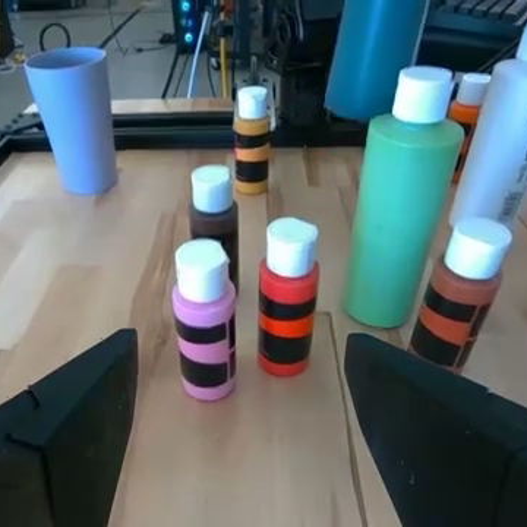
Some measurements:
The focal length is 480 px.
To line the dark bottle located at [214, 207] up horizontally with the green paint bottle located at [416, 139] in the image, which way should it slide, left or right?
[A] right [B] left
A
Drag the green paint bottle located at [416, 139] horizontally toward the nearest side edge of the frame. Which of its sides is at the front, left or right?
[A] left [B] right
B
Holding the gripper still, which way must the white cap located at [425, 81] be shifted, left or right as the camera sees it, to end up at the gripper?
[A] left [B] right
A
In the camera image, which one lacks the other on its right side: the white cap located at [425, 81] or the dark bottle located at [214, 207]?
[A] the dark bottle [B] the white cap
B
